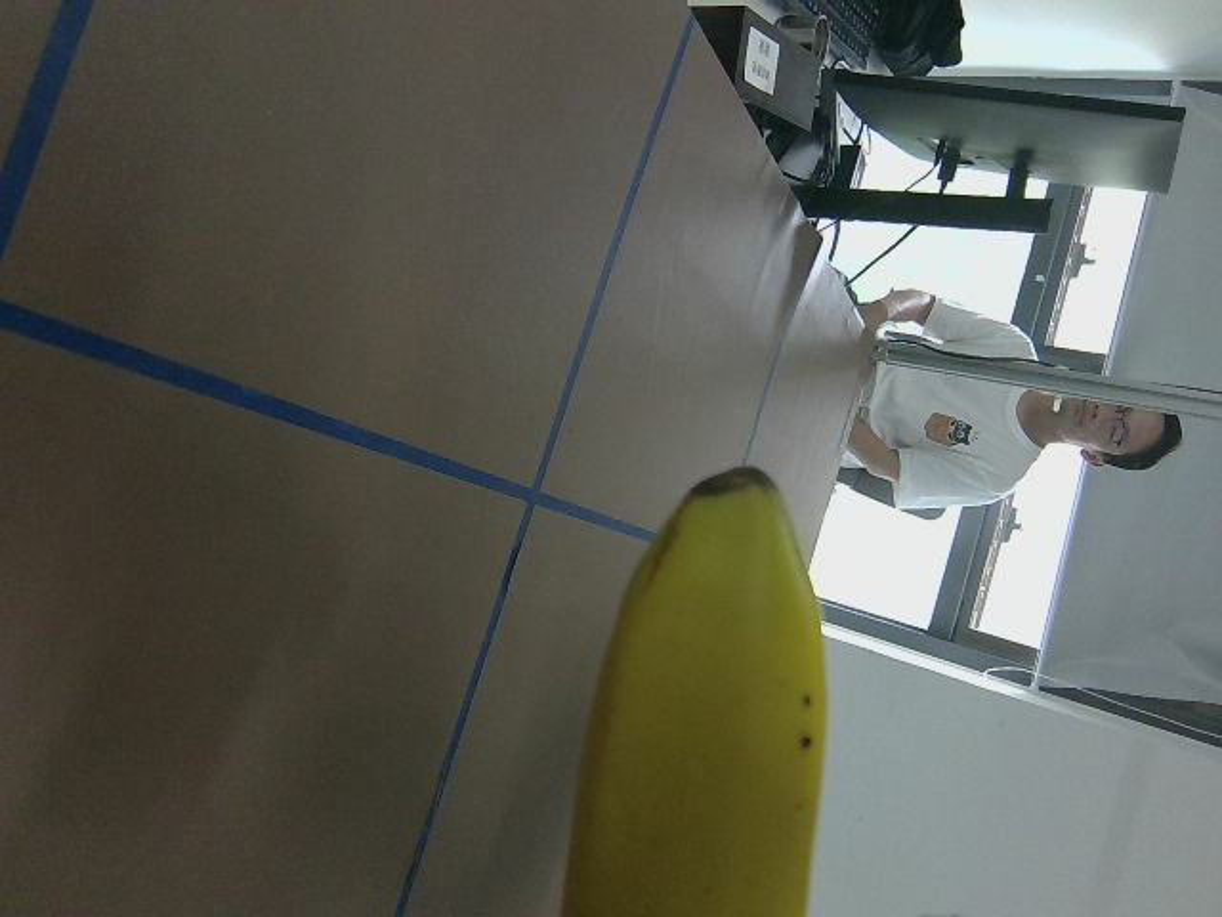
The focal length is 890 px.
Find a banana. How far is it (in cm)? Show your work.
Location: (701, 765)
Endpoints: (600, 685), (824, 710)
Apparent span = sqrt((824 - 600)^2 + (710 - 685)^2) = 225 px
True span: about 3.4 cm
Distance from the camera = focal length * true span / apparent span = 890 * 3.4 / 225 = 13.4 cm
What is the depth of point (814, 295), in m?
1.085
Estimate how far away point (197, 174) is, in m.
0.381
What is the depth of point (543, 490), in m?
0.671
